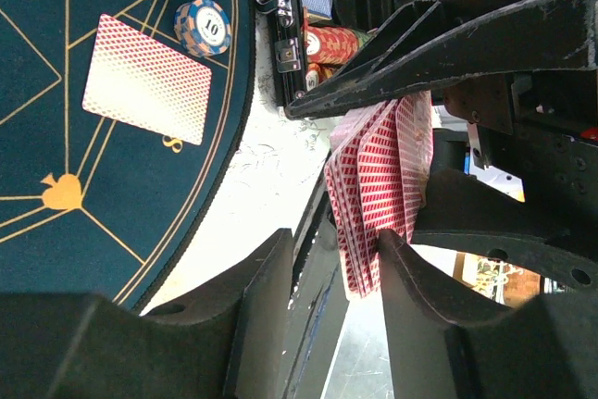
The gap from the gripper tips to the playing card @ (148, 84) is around 0.198 m.
